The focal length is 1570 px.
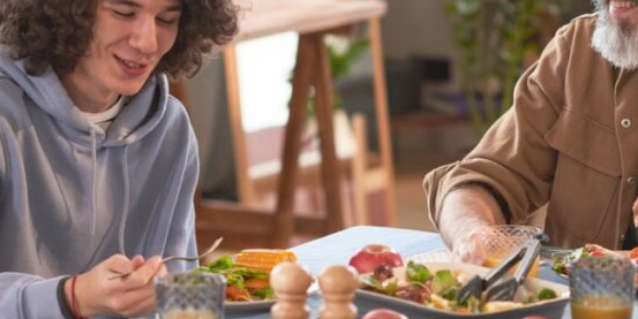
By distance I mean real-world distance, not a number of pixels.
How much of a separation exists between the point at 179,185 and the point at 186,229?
3.2 inches

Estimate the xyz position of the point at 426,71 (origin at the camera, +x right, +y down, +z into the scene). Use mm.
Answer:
(483, -395, 7050)

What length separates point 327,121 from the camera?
4.68 m

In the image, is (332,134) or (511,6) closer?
(332,134)

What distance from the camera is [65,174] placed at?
2324mm

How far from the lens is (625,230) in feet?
8.89

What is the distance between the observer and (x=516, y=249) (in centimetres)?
205

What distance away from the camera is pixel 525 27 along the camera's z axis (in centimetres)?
619

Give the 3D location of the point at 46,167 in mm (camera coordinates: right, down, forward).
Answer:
(-395, 12, 2277)

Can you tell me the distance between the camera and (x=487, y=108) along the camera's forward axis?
6.45 m

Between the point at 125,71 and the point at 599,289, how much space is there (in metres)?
0.84

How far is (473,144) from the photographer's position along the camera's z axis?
6.89m

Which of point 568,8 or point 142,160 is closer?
point 142,160

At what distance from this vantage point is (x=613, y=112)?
271 cm

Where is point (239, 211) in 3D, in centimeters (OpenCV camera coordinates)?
(-25, 16, 487)

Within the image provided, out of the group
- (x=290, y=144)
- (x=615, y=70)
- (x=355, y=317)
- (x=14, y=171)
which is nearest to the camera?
(x=355, y=317)

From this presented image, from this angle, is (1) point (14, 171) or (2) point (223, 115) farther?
(2) point (223, 115)

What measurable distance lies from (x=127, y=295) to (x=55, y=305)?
11 centimetres

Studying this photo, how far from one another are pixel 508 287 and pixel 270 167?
3466 millimetres

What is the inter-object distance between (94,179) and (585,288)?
831mm

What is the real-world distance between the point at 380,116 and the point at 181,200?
296 centimetres

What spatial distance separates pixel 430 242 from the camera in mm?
2536

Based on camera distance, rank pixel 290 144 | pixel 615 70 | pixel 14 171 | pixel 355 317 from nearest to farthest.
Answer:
pixel 355 317 < pixel 14 171 < pixel 615 70 < pixel 290 144
